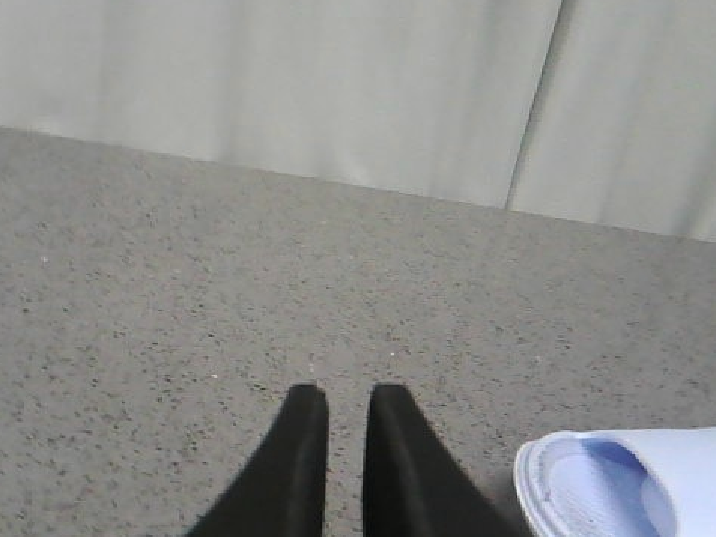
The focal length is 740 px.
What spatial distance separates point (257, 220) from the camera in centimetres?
52.5

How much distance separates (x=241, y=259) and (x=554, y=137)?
0.318m

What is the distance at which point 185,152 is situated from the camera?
60.2 cm

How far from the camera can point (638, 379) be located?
452 millimetres

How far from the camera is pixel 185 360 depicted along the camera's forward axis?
0.368 metres

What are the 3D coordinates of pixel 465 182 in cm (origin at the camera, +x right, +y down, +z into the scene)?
(9.6, -7.7, 65.9)

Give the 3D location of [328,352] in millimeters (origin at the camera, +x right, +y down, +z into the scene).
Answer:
(-16, 45, 401)

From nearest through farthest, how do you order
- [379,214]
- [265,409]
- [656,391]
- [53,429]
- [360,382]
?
[53,429]
[265,409]
[360,382]
[656,391]
[379,214]

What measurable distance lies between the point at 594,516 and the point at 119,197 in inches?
14.22

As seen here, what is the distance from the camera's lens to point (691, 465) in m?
0.294

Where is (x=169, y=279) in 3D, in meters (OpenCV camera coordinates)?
(-0.109, 0.006, 0.429)

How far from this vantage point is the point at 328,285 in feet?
1.533

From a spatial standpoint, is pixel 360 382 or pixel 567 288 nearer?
pixel 360 382

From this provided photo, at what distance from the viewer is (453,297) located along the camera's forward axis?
489 mm

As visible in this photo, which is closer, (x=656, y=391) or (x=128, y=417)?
(x=128, y=417)

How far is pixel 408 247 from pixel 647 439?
0.259 m

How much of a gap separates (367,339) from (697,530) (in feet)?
0.651

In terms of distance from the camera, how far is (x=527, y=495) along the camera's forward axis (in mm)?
279

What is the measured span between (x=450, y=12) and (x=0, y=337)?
0.405m

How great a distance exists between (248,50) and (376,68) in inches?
4.09

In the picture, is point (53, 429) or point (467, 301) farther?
point (467, 301)

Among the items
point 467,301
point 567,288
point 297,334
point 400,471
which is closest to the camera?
point 400,471

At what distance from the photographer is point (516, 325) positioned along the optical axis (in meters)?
0.476
